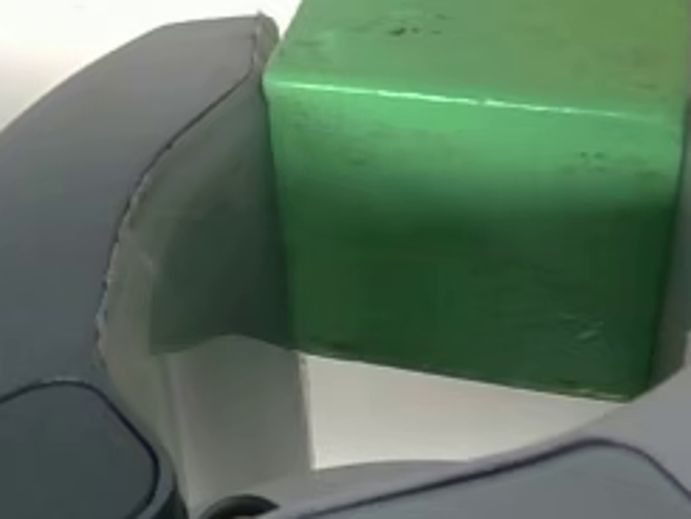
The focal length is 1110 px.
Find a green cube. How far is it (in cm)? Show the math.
Position in the image: (478, 74)
Edges: (269, 115), (677, 167)
Size in the image = sqrt((677 - 269)**2 + (167 - 115)**2) = 411 px
True size ~ 3.8 cm
Distance = focal length * true size / size in the image = 1110 * 3.8 / 411 = 10.3 cm
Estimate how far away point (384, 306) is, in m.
0.12
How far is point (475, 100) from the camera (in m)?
0.10
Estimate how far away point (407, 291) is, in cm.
11.5
